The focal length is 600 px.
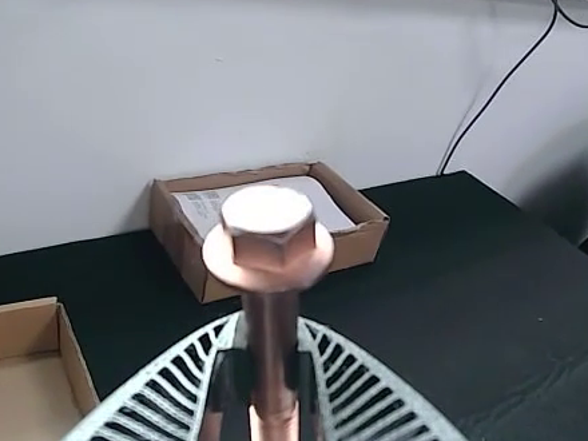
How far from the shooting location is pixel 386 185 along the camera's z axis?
73.9 cm

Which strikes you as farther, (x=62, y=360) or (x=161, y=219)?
(x=161, y=219)

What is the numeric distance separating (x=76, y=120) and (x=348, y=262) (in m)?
0.27

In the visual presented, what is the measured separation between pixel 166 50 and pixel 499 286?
385 millimetres

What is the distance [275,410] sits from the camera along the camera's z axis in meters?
0.13

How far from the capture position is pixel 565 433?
45.1 centimetres

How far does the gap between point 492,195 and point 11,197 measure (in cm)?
55.8

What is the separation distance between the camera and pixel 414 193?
2.411 feet

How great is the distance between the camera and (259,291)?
104mm

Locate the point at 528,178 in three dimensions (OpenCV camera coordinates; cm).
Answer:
(37.2, -6.7, 94.3)

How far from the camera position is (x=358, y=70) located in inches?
24.56

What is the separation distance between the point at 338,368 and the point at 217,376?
2.2 cm

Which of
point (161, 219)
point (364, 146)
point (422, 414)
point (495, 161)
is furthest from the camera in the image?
point (495, 161)

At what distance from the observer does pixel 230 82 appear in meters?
0.55

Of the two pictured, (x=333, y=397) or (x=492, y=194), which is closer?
(x=333, y=397)

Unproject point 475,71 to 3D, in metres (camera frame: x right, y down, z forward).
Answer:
(0.220, -0.181, 0.730)

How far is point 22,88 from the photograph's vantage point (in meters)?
0.45

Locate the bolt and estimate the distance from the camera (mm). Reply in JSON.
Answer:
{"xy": [269, 318], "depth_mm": 110}
